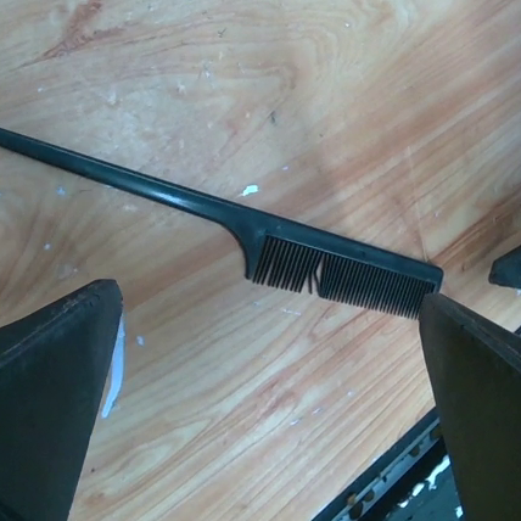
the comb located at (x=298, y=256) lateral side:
Right
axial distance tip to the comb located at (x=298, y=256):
4 cm
